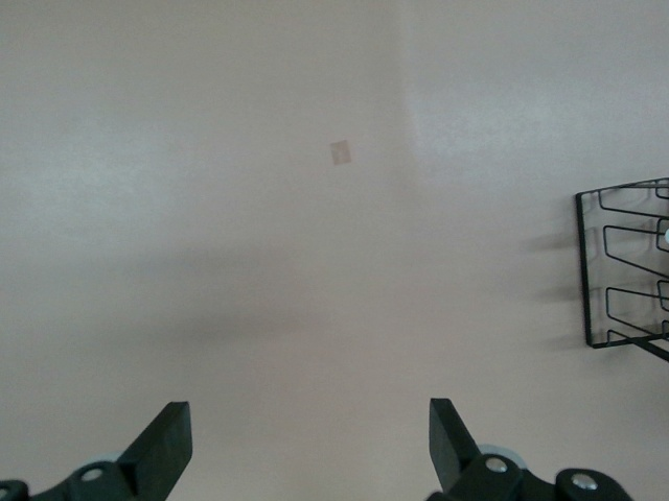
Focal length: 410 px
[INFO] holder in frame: Yes.
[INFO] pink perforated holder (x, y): No pink perforated holder in this image.
